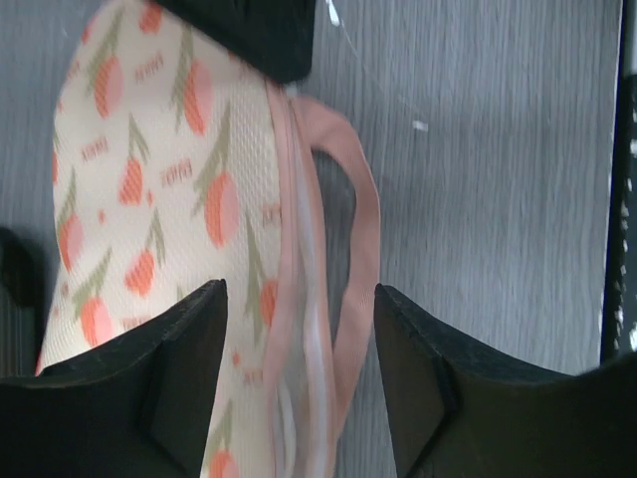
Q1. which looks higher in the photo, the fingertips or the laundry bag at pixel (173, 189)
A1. The laundry bag at pixel (173, 189) is higher in the photo.

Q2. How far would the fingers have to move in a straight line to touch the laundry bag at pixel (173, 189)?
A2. 8.1 cm from the fingertips.

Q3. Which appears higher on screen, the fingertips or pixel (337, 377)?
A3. In the 2D image, the fingertips appear higher than pixel (337, 377).

